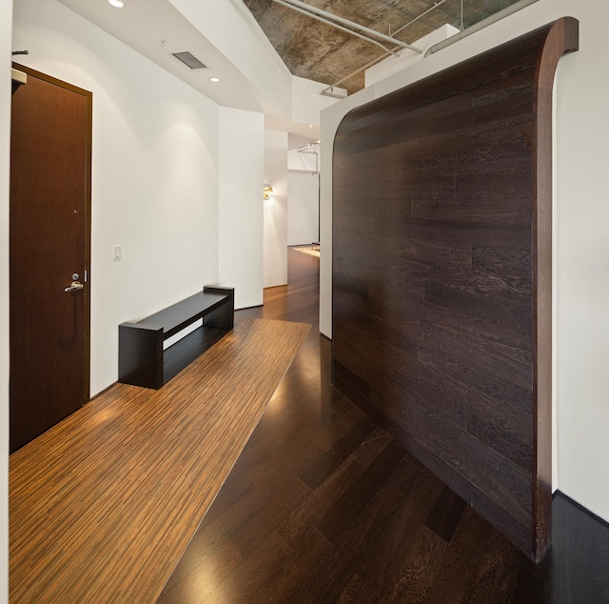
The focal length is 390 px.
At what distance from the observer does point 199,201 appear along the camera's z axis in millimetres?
5160

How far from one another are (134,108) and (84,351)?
2222 millimetres

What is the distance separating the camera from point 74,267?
292 cm

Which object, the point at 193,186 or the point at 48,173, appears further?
the point at 193,186

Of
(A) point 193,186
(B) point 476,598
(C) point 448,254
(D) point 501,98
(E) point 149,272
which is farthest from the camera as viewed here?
(A) point 193,186

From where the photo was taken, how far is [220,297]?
16.5ft

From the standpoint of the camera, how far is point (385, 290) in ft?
8.38

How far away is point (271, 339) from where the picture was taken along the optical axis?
4.82 meters

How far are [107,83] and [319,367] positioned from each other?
3.06 meters

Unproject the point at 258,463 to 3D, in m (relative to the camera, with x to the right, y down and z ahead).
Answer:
(-0.27, 0.96, 2.34)

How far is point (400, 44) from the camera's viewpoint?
480 cm

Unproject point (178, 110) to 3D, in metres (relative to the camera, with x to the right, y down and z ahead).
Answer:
(-1.42, -2.16, 4.43)

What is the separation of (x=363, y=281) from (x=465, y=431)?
1218 millimetres

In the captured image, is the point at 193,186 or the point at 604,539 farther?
the point at 193,186

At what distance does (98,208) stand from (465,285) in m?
2.84

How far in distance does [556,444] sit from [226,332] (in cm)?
394

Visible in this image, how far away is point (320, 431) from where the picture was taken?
2703mm

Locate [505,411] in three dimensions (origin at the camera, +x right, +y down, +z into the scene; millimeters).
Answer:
(893, 484, 1748)

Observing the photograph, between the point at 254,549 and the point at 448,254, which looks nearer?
the point at 254,549

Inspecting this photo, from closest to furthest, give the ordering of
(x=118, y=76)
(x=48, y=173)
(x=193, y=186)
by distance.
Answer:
(x=48, y=173) → (x=118, y=76) → (x=193, y=186)

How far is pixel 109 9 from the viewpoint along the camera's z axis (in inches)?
111

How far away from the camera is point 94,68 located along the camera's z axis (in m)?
3.04

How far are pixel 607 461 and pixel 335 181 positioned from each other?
2459mm
